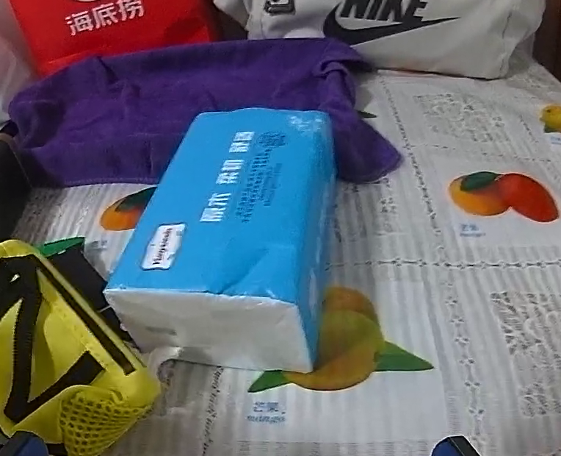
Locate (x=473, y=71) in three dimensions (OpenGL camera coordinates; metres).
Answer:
(0.212, 0.178, -0.449)

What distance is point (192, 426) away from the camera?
19.0cm

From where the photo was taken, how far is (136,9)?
0.466 m

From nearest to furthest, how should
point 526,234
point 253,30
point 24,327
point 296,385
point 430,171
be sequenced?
point 24,327 < point 296,385 < point 526,234 < point 430,171 < point 253,30

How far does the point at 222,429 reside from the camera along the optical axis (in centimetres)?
18.8

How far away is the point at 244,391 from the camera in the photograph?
0.202 meters

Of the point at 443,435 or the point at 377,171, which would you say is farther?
the point at 377,171

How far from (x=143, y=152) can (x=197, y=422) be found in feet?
0.686

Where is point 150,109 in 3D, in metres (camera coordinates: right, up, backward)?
(-0.126, 0.121, -0.430)

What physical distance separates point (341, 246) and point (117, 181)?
0.619ft

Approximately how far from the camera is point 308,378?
0.674 feet

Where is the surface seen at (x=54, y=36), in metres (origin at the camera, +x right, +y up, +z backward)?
(-0.269, 0.251, -0.478)

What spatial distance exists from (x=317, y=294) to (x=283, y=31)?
0.349 meters

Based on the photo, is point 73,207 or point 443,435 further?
point 73,207

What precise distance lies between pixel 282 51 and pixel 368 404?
1.249ft

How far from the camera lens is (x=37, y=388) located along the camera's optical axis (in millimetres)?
165

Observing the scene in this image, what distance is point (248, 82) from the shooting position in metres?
0.454

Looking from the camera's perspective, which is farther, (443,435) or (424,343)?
(424,343)

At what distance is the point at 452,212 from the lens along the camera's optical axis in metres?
0.285

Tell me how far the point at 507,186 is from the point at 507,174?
0.015m

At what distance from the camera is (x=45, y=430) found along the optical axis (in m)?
0.152

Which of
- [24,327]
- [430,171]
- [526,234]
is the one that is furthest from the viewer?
[430,171]

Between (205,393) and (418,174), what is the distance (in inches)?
8.39
